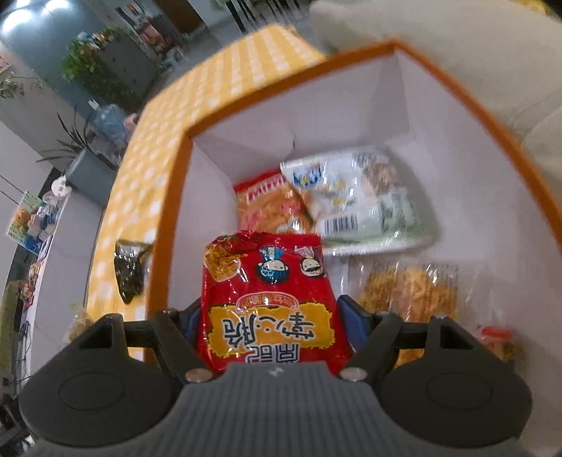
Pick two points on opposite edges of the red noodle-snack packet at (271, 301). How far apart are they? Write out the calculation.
Real size ≈ 6.1 cm
Edges: (201, 300), (335, 302)
Apparent size = sqrt((335 - 201)^2 + (302 - 300)^2) = 134 px
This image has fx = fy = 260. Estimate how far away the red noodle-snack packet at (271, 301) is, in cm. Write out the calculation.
Distance = focal length * real size / apparent size = 260 * 6.1 / 134 = 11.8 cm
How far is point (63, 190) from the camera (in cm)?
131.5
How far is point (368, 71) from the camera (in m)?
0.192
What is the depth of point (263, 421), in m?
0.042
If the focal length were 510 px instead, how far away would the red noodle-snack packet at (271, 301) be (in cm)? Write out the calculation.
Distance = focal length * real size / apparent size = 510 * 6.1 / 134 = 23.2 cm
